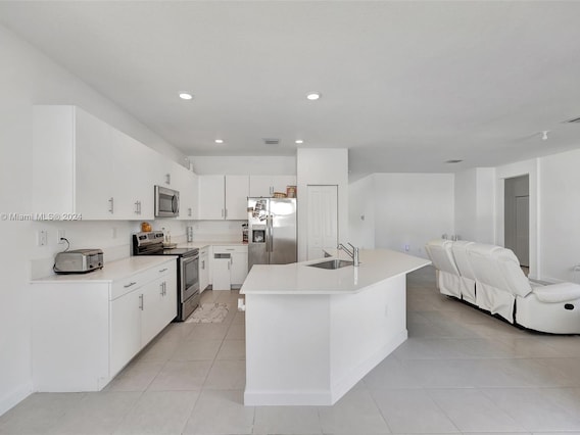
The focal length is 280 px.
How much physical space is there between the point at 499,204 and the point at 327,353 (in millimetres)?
7338

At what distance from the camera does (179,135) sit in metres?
4.24

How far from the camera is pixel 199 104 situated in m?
3.09

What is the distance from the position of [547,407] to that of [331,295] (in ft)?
5.57

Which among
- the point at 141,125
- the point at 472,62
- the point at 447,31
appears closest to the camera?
the point at 447,31

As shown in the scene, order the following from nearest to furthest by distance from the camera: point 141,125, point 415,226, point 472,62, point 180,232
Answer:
point 472,62
point 141,125
point 180,232
point 415,226

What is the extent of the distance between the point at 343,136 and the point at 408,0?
2682mm

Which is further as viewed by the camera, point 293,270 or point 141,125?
point 141,125

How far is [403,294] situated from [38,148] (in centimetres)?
363

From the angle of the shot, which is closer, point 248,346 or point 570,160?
point 248,346

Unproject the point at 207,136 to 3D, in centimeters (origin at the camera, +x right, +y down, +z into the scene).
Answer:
(-127, -124, 430)

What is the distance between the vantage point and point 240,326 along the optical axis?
11.4 feet

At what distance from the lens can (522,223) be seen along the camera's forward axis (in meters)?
7.69

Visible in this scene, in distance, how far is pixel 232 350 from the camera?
2861 millimetres

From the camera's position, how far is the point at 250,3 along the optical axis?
1.68m

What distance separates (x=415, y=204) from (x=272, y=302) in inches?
295

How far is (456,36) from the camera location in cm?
201

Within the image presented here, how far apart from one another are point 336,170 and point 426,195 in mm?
4602

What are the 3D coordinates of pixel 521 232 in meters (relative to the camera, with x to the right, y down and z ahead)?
(6.01, 0.39, 7.70)

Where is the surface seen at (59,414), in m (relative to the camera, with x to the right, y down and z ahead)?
(-1.58, 1.35, 1.88)

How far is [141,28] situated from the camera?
6.08 feet

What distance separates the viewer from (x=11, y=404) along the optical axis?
1.90 meters
